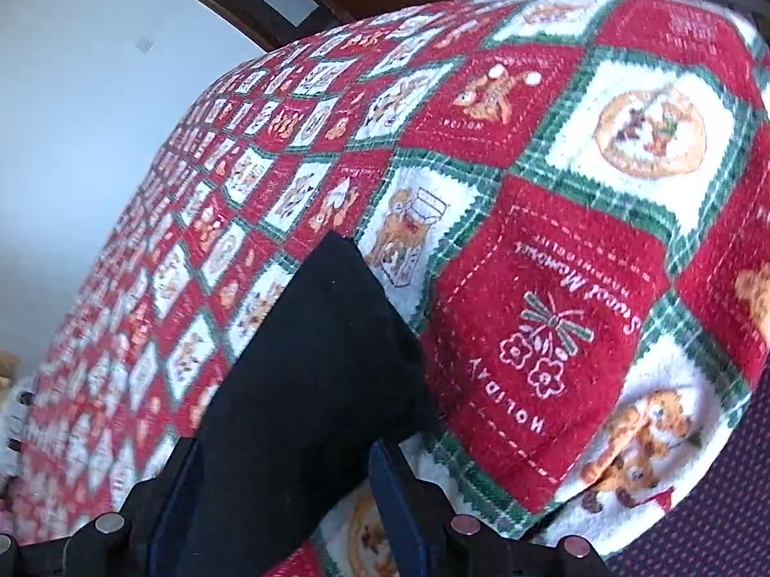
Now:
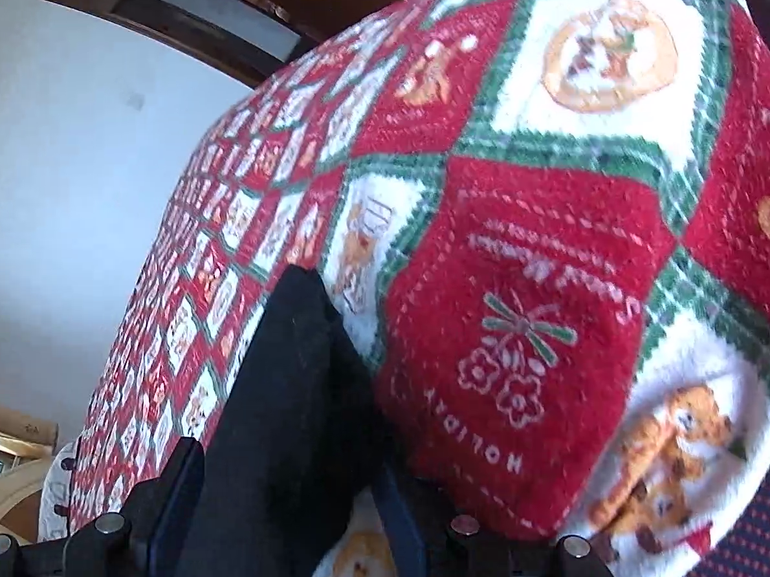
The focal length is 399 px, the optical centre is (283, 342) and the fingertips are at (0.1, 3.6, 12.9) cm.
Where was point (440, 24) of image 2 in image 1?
[505, 50]
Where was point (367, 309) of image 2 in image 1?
[412, 285]
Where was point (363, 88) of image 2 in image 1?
[412, 83]
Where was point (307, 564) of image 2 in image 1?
[316, 510]
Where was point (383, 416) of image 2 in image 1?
[423, 378]
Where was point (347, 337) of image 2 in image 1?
[390, 306]
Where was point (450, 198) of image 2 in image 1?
[503, 209]
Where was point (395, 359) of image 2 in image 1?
[440, 331]
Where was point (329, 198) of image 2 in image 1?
[366, 176]
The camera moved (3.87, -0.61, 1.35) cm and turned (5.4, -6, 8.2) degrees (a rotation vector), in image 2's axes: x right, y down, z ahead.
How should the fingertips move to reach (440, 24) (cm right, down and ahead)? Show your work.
In image 1: (505, 50)
Lens distortion: too large to triangulate
Depth by eye ~ 15.1 cm
Right of the camera ~ 8.5 cm
Down from the camera ~ -17.2 cm
From the fingertips = (right, down, depth) - fingertips = (8.5, -17.2, 15.1) - (0.1, 3.6, 12.9) = (8.4, -20.8, 2.2) cm
Would closing now pinch that exact spot? no
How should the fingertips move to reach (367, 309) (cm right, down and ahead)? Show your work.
In image 1: (412, 285)
Lens distortion: small
Corrected for the turn = (412, 285) rotated by (-5.4, 6, -8.2) degrees = (451, 300)
Parallax in x = 451 - 367 = 84 px
Pixels from centre = 451 - 283 = 168 px
Depth = (focal length * move right - pixels from centre * move ahead) / parallax = (399 * 3.87 - 168 * 1.35) / 84 = (1544.13 - 226.8) / 84 = 1317.33 / 84 = 15.7 cm
Right of the camera = (x - centre x) * depth / focal length = (367 - 283) * 15.7 / 399 = 3.3 cm
Down from the camera = (y - centre y) * depth / focal length = (309 - 342) * 15.7 / 399 = -1.3 cm
From the fingertips = (right, down, depth) - fingertips = (3.3, -1.3, 15.7) - (0.1, 3.6, 12.9) = (3.2, -4.9, 2.8) cm
Would closing now pinch that exact spot? no
